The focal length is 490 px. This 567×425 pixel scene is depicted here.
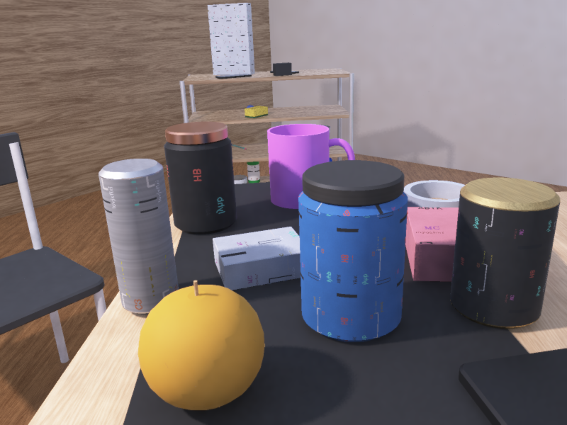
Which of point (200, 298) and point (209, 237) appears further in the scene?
point (209, 237)

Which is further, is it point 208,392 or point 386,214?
point 386,214

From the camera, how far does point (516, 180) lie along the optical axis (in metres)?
0.42

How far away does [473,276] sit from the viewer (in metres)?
0.40

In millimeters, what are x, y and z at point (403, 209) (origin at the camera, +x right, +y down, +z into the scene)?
(90, -2, 369)

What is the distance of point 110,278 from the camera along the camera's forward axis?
7.961 feet

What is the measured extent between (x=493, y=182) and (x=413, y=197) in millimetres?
237

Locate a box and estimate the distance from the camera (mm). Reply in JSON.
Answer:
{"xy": [258, 258], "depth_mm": 481}

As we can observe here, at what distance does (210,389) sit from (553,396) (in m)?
0.22

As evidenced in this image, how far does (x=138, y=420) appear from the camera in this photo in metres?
0.33

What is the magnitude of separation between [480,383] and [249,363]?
156 millimetres

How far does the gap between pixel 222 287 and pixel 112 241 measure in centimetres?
14.0

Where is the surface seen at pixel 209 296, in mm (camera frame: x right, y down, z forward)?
(-48, 55, 320)

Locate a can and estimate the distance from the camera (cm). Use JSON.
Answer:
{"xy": [503, 251], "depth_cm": 37.8}

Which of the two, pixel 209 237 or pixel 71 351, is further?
pixel 71 351

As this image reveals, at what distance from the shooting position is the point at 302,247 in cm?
39.4

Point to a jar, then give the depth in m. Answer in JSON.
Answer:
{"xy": [200, 177], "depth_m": 0.584}

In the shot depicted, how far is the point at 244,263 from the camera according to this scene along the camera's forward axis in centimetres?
47.5

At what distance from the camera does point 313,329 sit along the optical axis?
1.360 ft

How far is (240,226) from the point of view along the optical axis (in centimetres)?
63.7
